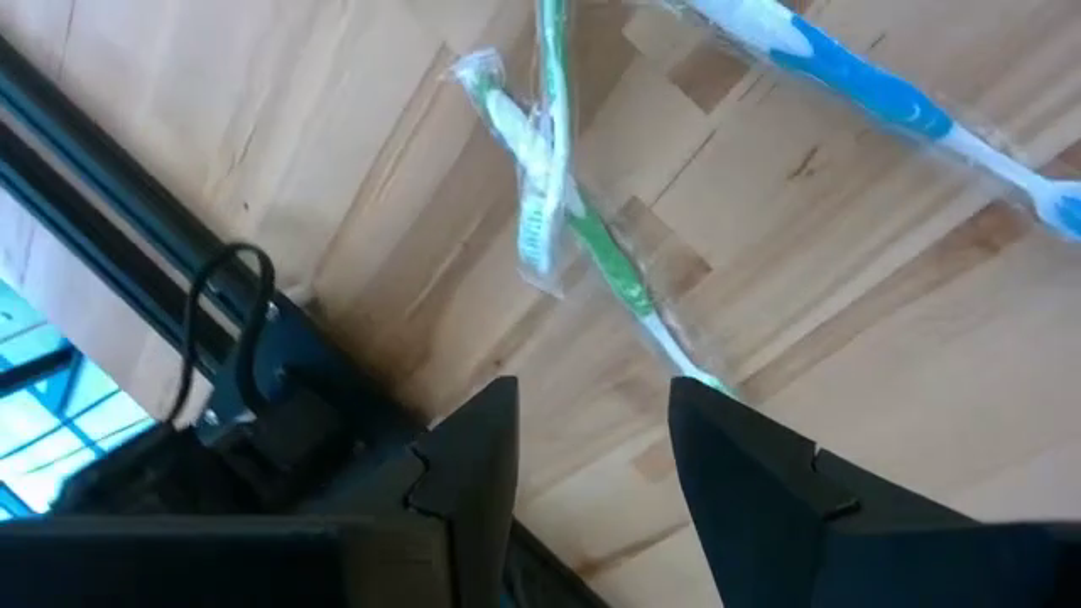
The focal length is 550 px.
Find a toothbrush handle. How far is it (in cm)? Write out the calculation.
Position in the image: (899, 103)
Edges: (812, 54), (944, 135)
Size in pixels = √((944 − 812)² + (135 − 54)²) = 155 px
Real size ≈ 5.0 cm
Distance from the camera = focal length × real size / size in pixels = 550 × 5.0 / 155 = 17.7 cm
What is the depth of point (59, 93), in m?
0.30
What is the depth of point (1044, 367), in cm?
19.0
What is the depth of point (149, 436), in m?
0.22
